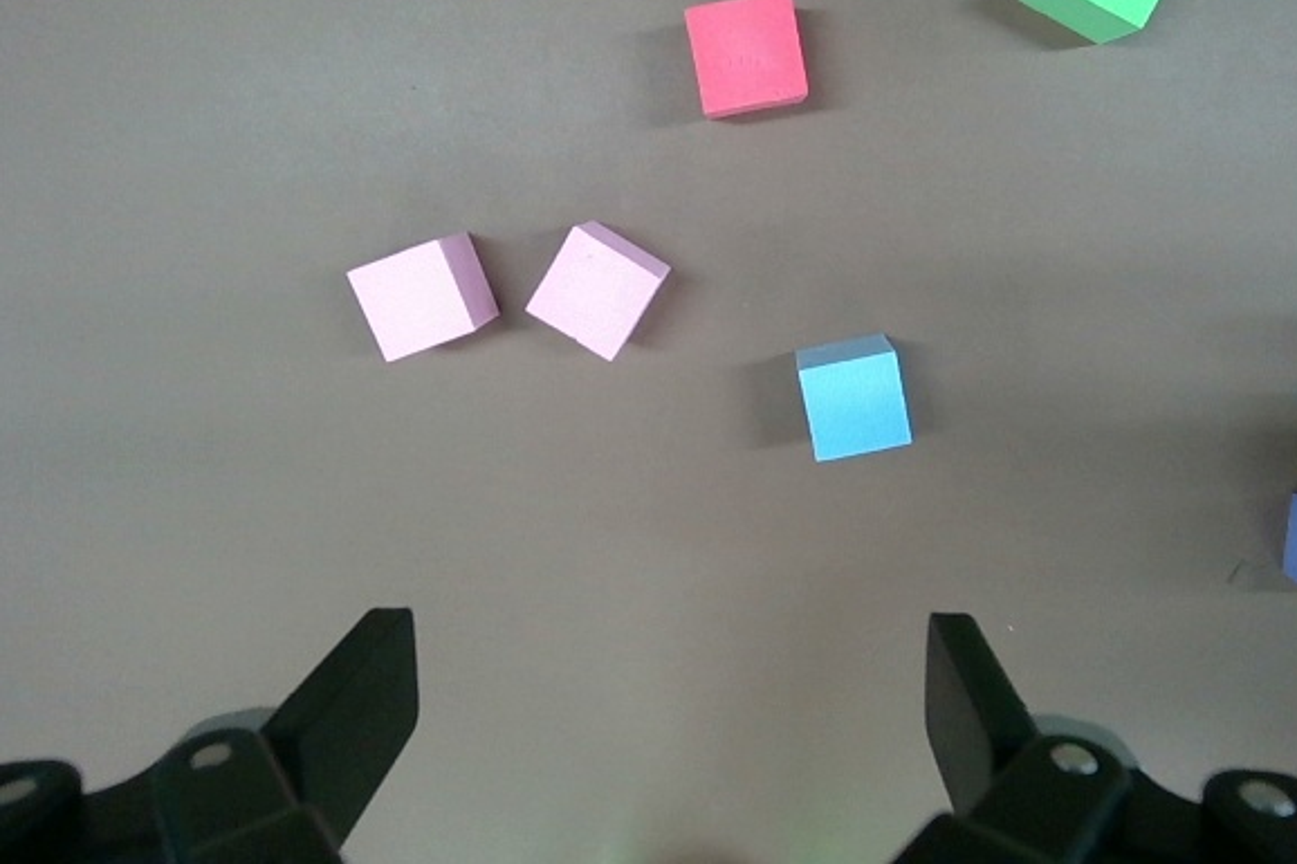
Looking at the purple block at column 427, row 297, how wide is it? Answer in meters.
I'd put it at 0.078 m.

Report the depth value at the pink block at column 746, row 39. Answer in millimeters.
About 496 mm.

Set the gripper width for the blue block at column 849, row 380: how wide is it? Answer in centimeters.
It measures about 5.9 cm.

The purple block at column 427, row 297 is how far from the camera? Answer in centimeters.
That's 52.5 cm.

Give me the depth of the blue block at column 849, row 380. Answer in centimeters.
Around 52.9 cm.

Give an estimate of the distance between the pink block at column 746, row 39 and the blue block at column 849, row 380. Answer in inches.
Just about 8.2 in.

